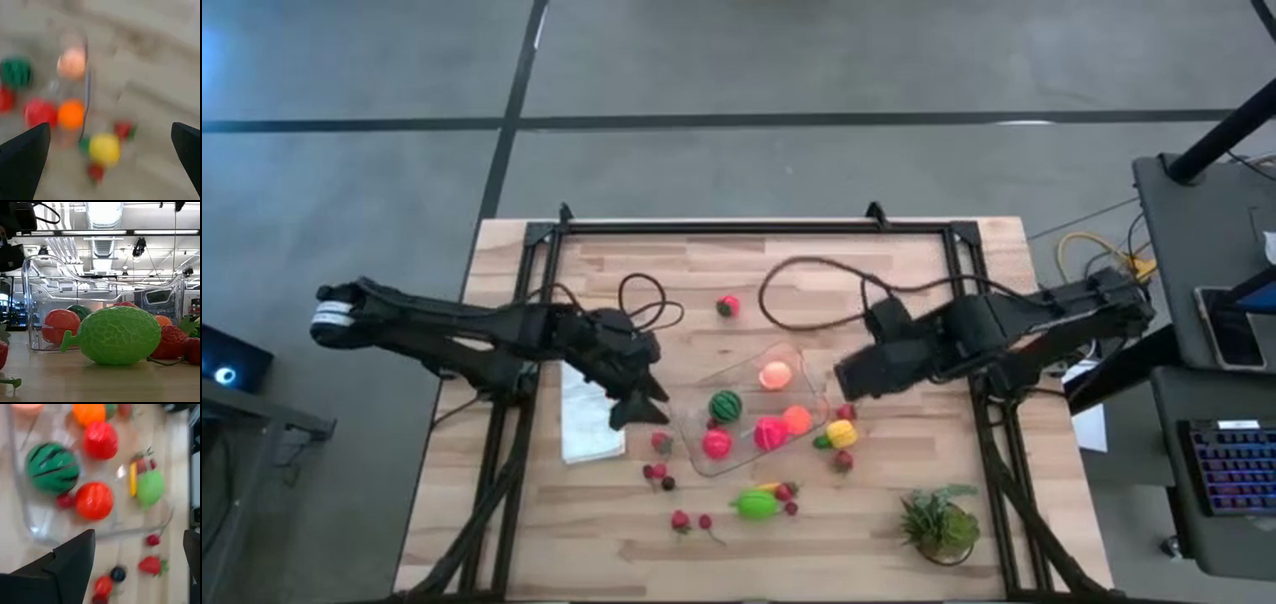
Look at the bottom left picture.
- How far is the melon seen at (53, 467) from my fingertips?
[A] 14 centimeters [B] 3 centimeters [C] 5 centimeters [D] 8 centimeters
- [A]
